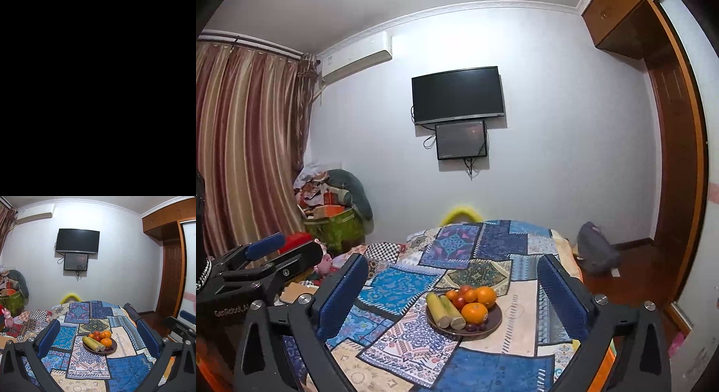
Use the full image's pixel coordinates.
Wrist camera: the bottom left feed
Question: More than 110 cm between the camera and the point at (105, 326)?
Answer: No

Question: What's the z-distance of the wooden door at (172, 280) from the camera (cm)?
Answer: Close to 162.1 cm.

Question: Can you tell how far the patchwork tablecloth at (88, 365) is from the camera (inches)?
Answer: Approximately 12.1 in.

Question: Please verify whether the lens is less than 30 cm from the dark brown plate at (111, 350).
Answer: No

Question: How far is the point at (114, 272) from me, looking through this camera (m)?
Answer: Approximately 1.701 m.

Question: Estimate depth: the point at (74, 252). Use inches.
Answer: Close to 54.7 in.

